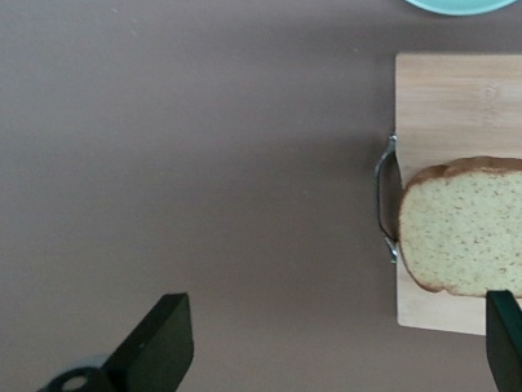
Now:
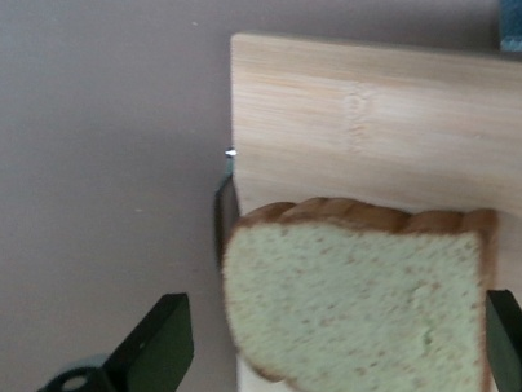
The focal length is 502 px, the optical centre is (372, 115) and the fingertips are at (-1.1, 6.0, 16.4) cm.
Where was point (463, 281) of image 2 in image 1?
out of view
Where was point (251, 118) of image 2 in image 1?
[410, 110]
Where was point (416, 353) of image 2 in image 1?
out of view
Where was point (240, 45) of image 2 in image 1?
[403, 62]
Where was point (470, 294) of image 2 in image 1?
out of view
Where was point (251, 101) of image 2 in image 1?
[411, 99]
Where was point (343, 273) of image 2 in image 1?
[490, 204]
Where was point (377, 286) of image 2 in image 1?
[515, 208]
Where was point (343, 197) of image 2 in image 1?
[479, 155]
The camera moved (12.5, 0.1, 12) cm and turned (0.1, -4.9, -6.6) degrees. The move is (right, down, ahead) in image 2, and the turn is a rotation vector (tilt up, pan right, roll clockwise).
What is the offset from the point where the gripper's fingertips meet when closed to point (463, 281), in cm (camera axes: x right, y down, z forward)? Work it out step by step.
In image 1: out of view, so can't triangulate
Depth ≈ 22.4 cm
Right of the camera = (x − centre x) × depth ÷ focal length = (463 − 372) × 22.4 ÷ 502 = 4.1 cm
Down from the camera = (y − centre y) × depth ÷ focal length = (281 − 115) × 22.4 ÷ 502 = 7.4 cm
From the fingertips = (right, down, depth) − fingertips = (4.1, 7.4, 22.4) − (-1.1, 6.0, 16.4) = (5.2, 1.4, 6.0) cm
If I closed now, would that point be between the fingertips? no
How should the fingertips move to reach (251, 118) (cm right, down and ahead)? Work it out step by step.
In image 1: (410, 110)
Lens distortion: small
Corrected for the turn = (410, 110) rotated by (-0.1, 4.9, 6.6) degrees = (454, 118)
Parallax in x = 454 − 251 = 203 px
Pixels from centre = 454 − 372 = 82 px
Depth = (focal length × move right − pixels from centre × move ahead) ÷ parallax = (502 × 12.5 − 82 × 12) ÷ 203 = (6275 − 984) ÷ 203 = 5291 ÷ 203 = 26.1 cm
Right of the camera = (x − centre x) × depth ÷ focal length = (251 − 372) × 26.1 ÷ 502 = -6.3 cm
Down from the camera = (y − centre y) × depth ÷ focal length = (118 − 115) × 26.1 ÷ 502 = 0.2 cm
From the fingertips = (right, down, depth) − fingertips = (-6.3, 0.2, 26.1) − (-1.1, 6.0, 16.4) = (-5.2, -5.8, 9.7) cm
If I closed now, would that point be between the fingertips? no
